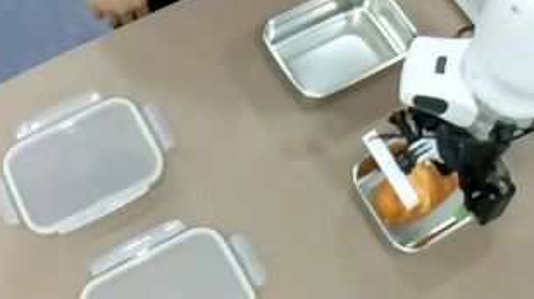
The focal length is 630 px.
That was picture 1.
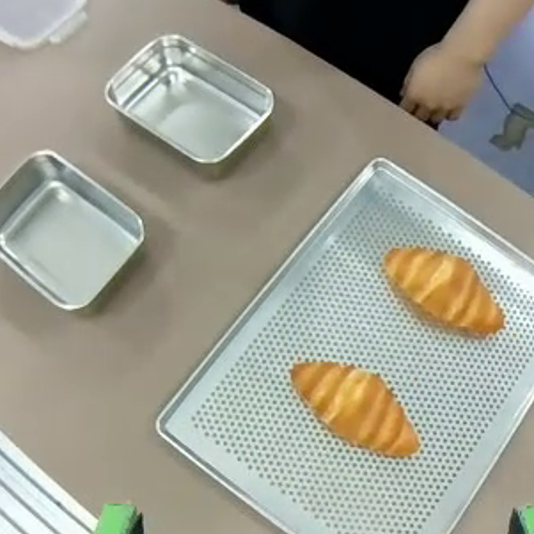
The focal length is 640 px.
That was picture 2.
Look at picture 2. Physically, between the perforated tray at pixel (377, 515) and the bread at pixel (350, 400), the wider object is the perforated tray.
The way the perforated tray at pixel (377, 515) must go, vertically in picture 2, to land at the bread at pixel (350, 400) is up.
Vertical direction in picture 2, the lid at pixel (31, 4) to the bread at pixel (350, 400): down.
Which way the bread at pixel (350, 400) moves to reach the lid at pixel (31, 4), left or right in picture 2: left.
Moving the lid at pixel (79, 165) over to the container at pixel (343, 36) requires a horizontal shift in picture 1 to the right.
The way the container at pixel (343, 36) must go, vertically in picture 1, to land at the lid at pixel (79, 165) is down.
